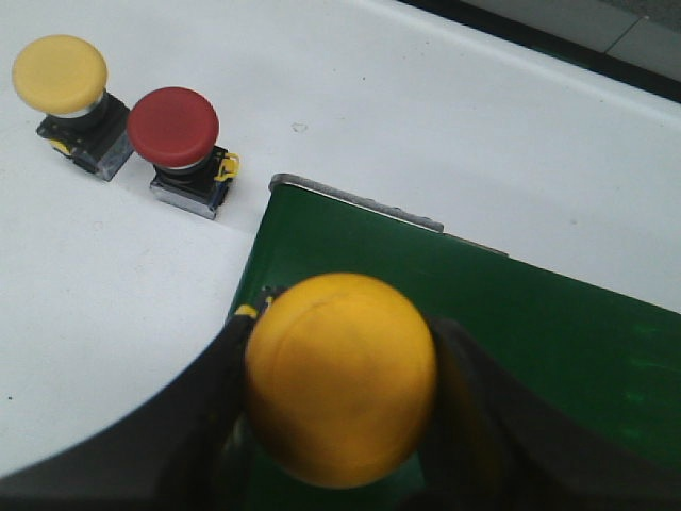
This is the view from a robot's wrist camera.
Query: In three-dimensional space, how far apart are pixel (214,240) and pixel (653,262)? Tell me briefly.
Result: Estimated: 27.0 cm.
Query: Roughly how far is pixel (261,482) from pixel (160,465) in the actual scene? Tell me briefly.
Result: I'd say 15.0 cm.
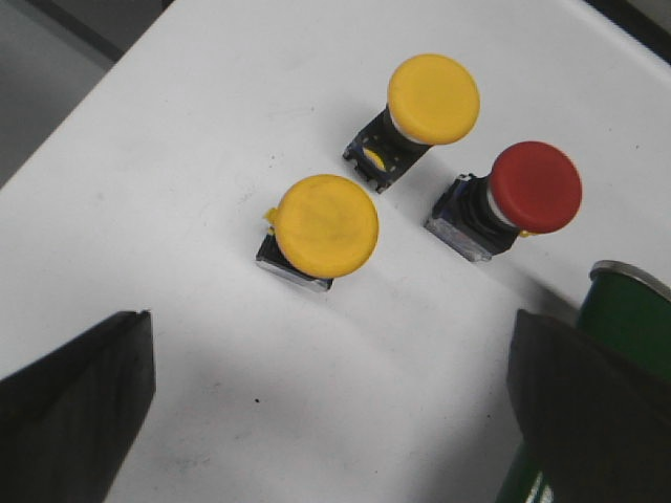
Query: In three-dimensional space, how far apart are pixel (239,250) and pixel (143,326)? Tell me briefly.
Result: Estimated: 15.4 cm.
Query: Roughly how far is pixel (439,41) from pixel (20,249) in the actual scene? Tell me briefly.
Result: I'd say 24.0 cm.
